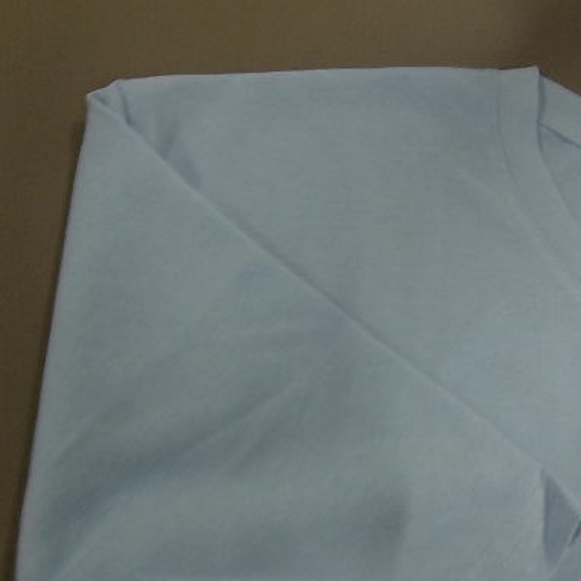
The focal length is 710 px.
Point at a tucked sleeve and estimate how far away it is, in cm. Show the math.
Position in the image: (263, 507)
Opposite edges: (43, 388), (563, 487)
Size in the image = sqrt((563 - 43)^2 + (487 - 388)^2) = 529 px
True size ≈ 16.9 cm
Distance = focal length * true size / size in the image = 710 * 16.9 / 529 = 22.7 cm
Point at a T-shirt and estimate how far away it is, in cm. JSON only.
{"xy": [379, 428], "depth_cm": 23.0}
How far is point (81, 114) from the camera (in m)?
0.253
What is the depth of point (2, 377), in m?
0.219
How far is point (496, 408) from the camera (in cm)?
24.0
